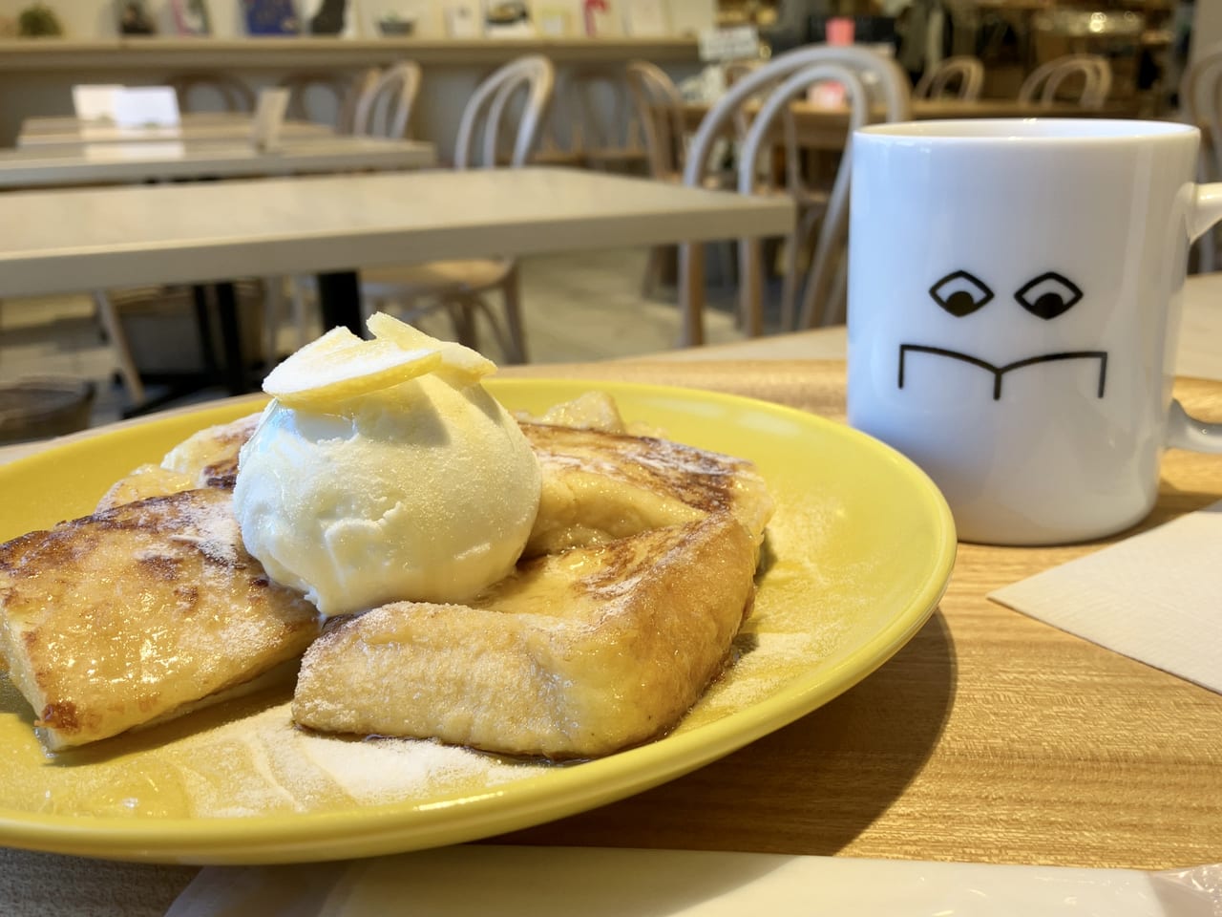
Quick one: is the bentwood chair at x=475, y=273 under 0.2 m wide? Reply YES or NO. Answer: NO.
depth from camera for the curved chair backrest at x=784, y=68
Use m. Answer: 2.55 m.
What's the distance from my viewpoint to the bentwood chair at x=475, y=273 in m? Answer: 3.22 m from the camera.
